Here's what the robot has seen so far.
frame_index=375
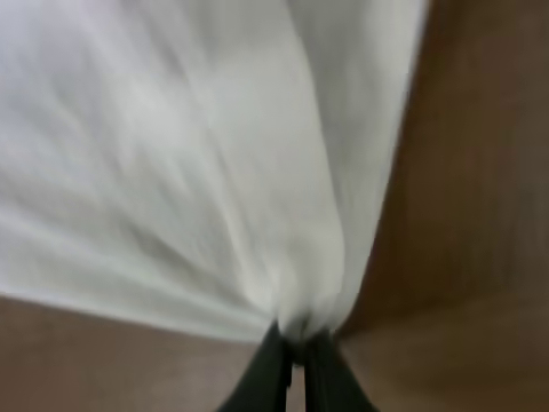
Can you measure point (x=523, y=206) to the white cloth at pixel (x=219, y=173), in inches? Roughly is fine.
3

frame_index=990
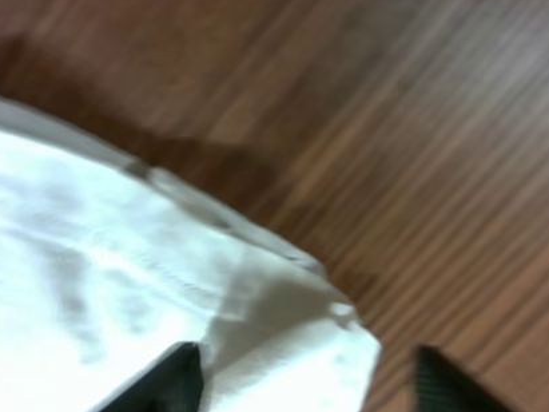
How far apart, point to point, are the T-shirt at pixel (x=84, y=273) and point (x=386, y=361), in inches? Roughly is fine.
5

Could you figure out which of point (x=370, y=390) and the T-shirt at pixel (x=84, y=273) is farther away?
point (x=370, y=390)

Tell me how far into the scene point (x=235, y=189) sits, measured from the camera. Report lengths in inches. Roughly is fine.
6

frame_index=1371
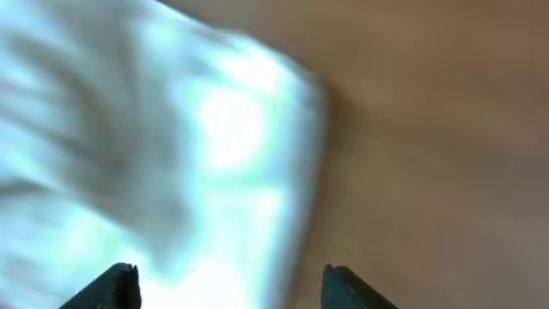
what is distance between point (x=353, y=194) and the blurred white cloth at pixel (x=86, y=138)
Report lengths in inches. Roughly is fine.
5

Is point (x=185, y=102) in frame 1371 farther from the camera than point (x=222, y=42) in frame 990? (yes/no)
Yes

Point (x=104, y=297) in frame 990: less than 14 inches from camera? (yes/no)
Yes

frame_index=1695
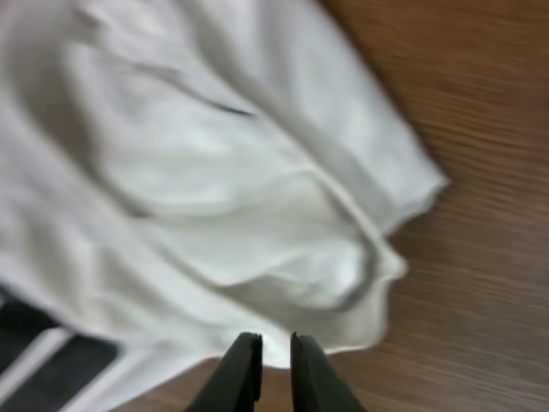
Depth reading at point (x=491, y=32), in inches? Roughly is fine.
6

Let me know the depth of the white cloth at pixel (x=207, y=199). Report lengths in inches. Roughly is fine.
7

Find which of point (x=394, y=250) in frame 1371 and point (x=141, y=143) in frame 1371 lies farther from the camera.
point (x=141, y=143) in frame 1371

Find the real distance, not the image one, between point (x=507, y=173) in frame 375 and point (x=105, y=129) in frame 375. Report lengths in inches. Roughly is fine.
4

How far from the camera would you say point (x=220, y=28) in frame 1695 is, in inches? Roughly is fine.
7

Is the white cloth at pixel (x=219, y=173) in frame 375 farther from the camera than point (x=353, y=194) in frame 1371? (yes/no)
No

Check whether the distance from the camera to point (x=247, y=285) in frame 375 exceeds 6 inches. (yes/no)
No

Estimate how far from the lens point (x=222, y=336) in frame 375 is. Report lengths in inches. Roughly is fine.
4

